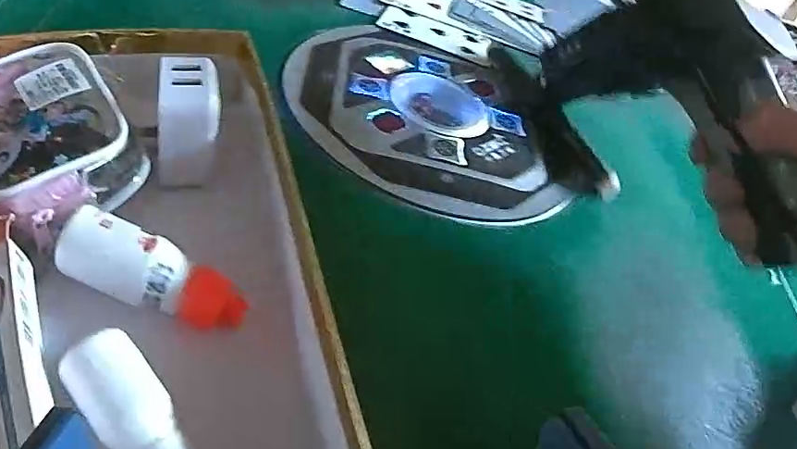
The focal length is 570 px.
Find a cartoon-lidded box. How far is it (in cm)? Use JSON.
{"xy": [38, 118], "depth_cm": 20.4}
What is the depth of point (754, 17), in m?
0.188
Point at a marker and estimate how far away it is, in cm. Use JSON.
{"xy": [579, 160], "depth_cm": 32.6}
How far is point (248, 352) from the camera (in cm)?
20.0
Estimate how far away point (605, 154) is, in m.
0.347
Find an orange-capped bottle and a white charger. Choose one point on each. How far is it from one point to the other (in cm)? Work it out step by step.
Orange-capped bottle: pixel (144, 267), depth ≈ 18.7 cm
White charger: pixel (186, 118), depth ≈ 21.6 cm
Difference across the image ≈ 5.8 cm
Depth difference = 21.6 - 18.7 = 2.9 cm
Distance = sqrt(difference across the image^2 + depth difference^2) = sqrt(5.8^2 + 2.9^2) = 6.5 cm
